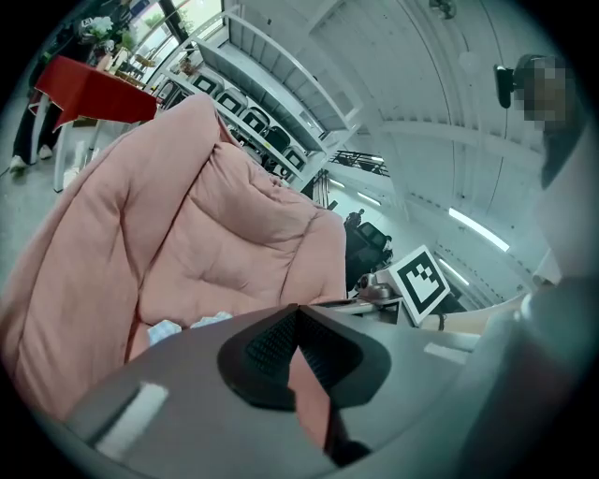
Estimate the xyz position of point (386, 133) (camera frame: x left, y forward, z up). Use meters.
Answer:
(-1.650, 2.074, 2.014)

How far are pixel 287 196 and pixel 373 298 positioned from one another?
0.36 m

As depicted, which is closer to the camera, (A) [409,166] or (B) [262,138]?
(B) [262,138]

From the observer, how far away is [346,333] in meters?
0.06

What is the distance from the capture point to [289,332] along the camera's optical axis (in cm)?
9.4

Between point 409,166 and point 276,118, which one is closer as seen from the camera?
point 276,118

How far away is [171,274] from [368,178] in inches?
201.03

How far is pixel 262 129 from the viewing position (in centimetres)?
133.8

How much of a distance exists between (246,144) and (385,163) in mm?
2723

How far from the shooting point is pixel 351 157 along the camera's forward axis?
4.53 metres

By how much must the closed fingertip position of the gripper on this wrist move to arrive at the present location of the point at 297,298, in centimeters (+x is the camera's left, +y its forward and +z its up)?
(1.6, 30.6, -13.4)

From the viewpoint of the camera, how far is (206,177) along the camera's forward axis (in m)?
0.28

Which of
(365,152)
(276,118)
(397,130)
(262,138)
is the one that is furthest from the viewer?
(365,152)

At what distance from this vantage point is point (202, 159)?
0.846ft

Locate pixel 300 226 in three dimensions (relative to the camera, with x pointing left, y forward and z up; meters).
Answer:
(-0.004, 0.455, 0.038)

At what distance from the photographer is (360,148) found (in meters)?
3.88

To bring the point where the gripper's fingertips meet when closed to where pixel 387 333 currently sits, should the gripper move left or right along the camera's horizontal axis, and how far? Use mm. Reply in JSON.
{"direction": "right", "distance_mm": 39}

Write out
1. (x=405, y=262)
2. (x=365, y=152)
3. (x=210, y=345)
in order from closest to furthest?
(x=210, y=345), (x=405, y=262), (x=365, y=152)

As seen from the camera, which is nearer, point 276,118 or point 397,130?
point 276,118

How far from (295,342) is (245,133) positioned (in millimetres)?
1817

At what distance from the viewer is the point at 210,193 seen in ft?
0.94

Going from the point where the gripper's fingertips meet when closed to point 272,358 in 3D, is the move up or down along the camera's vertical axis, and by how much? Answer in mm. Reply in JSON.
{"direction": "down", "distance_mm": 24}

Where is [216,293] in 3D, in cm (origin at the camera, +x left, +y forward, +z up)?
(21.2, 31.7, -14.1)

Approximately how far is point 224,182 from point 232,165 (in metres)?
0.05

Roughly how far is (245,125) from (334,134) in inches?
53.16

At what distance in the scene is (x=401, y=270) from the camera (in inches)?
4.94

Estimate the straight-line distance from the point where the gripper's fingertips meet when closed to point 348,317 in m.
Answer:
0.04
